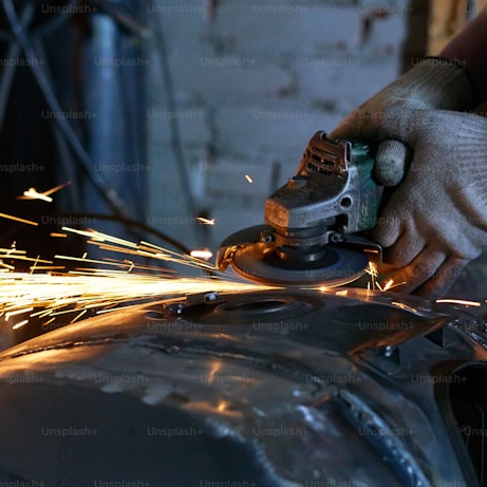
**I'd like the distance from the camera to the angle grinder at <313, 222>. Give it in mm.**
about 1189 mm

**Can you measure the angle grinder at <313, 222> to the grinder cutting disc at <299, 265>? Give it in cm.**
about 4.4 cm

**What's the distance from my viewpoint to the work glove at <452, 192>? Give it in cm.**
about 124.9 cm

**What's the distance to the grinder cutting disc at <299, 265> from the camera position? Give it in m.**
about 1.215 m

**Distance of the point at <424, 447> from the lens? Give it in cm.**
about 100.5 cm

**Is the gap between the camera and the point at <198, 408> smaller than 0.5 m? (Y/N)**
N

